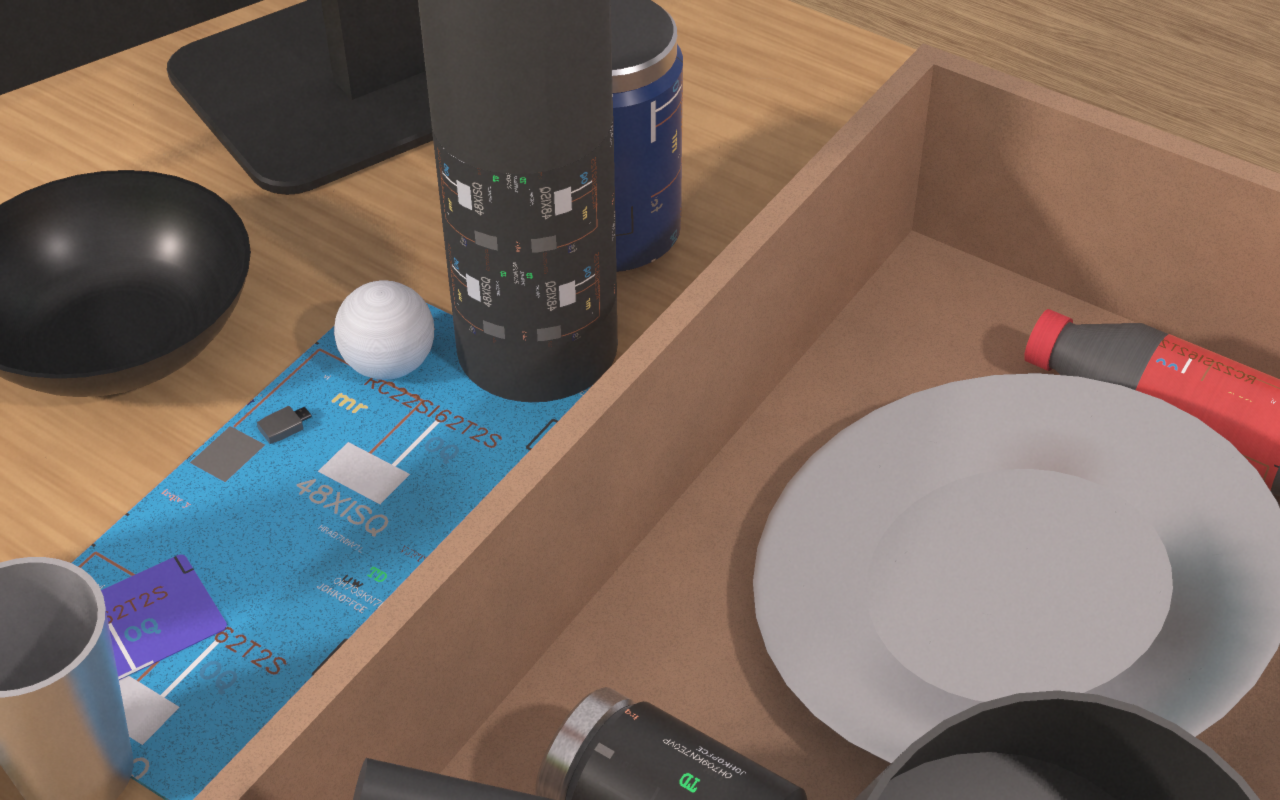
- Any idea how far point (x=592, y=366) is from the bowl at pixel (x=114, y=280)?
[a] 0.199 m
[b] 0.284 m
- b
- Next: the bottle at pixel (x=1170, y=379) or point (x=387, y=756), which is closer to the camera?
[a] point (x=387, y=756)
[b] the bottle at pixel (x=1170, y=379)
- a
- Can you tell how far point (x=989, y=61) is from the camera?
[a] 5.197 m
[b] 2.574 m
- b
